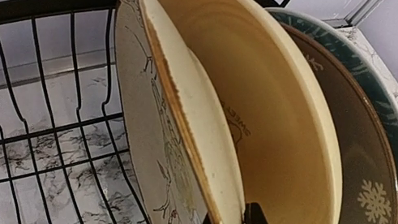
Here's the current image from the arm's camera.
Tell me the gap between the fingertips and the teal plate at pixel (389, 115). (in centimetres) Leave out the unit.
7.8
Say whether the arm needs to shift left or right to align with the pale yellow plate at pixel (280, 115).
right
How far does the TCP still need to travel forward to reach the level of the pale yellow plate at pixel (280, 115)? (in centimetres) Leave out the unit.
2.6
